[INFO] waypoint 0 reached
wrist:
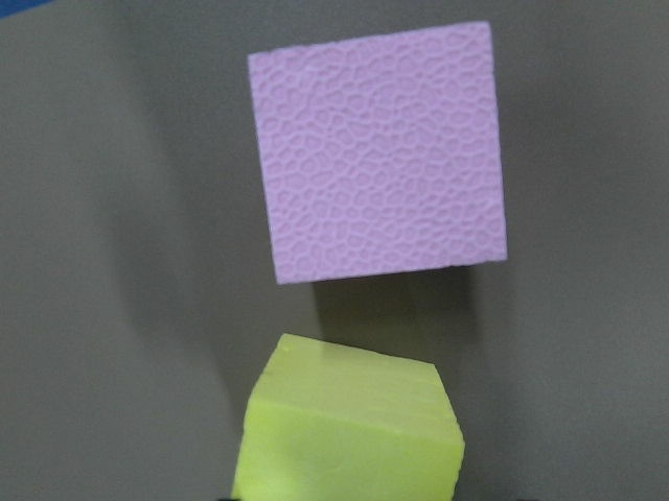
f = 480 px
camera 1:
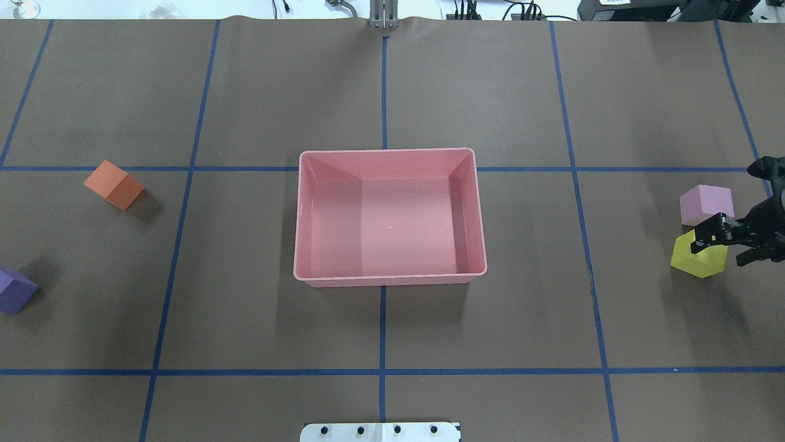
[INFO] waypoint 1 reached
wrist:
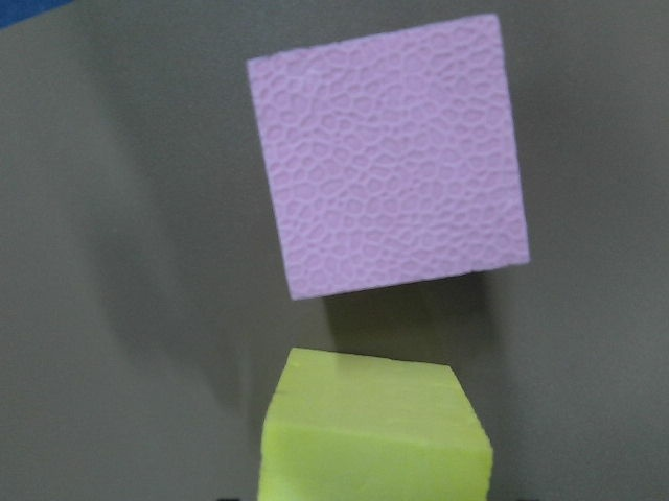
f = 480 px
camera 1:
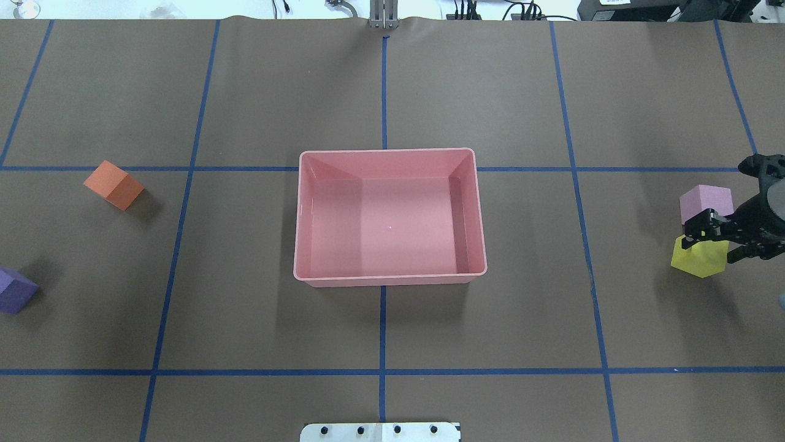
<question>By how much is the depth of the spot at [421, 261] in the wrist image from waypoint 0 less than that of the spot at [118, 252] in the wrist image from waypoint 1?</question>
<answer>6.2 cm</answer>
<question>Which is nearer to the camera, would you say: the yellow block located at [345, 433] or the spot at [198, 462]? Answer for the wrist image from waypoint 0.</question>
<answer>the yellow block located at [345, 433]</answer>
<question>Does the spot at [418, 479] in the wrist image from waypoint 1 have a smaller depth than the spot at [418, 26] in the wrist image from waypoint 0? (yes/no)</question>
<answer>yes</answer>
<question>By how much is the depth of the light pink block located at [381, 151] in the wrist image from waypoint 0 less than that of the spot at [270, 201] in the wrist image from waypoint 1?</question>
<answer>6.0 cm</answer>
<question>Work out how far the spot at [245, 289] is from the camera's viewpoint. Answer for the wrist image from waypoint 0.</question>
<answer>about 19.6 cm</answer>
